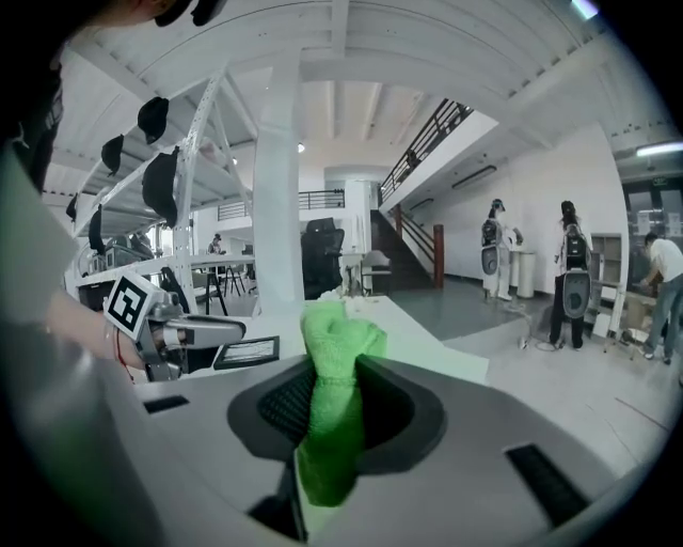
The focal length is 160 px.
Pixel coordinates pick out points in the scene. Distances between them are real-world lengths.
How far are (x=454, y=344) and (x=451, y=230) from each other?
143.39 inches

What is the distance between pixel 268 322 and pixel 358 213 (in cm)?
290.7

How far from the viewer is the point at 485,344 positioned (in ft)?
3.85

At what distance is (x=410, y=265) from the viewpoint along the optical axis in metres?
3.46

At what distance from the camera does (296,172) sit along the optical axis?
2.985ft

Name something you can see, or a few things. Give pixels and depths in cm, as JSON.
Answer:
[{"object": "cloth", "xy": [335, 352], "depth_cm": 8.8}, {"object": "board", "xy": [433, 352], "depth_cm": 26.1}]

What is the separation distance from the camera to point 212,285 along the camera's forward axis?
1.31 meters

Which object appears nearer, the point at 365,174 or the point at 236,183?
the point at 236,183

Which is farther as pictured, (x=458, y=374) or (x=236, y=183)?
(x=236, y=183)

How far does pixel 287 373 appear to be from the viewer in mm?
74

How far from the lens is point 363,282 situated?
2.61 m

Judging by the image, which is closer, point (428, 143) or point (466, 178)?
point (466, 178)

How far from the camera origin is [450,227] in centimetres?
370.4

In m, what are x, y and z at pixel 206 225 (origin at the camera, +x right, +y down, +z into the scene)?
(-5.315, -1.890, 4.923)

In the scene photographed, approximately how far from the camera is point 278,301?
0.84m

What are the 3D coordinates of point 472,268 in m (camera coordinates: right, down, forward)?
(2.993, -0.149, 3.189)

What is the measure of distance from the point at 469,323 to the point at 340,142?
6.95 m

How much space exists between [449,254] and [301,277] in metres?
4.30
